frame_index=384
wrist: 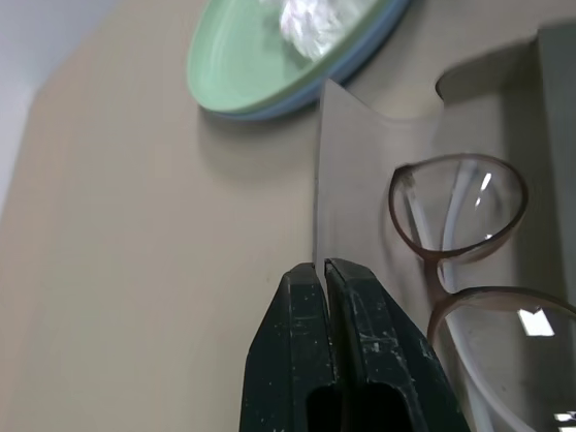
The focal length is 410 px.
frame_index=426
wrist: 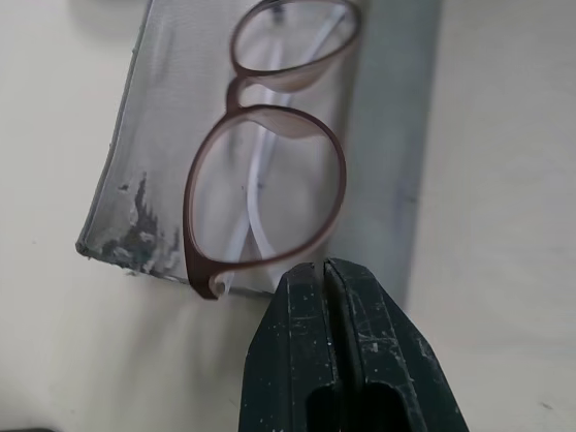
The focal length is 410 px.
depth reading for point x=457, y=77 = 5.8 inches.
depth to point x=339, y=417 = 2.5 inches.
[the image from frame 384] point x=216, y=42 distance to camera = 12.5 inches.
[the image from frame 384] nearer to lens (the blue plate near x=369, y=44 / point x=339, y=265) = Point x=339, y=265.
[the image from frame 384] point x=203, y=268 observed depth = 9.7 inches.
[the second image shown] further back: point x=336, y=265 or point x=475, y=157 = Point x=475, y=157.
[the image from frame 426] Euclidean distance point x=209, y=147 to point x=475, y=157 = 3.5 inches.
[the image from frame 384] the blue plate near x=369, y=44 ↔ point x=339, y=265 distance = 6.0 inches.
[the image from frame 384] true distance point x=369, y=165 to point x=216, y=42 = 8.4 inches.
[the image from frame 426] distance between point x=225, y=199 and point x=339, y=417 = 3.4 inches.
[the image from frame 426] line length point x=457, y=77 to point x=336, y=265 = 3.9 inches.
